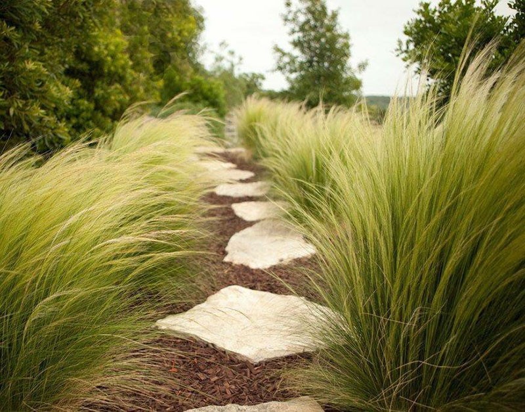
Operator: How far away does the flat white stone at (250,323) sit from the point where this was shot? Use a full sentence.
Robot: From the viewpoint of this photo, the flat white stone at (250,323) is 1.83 m away.
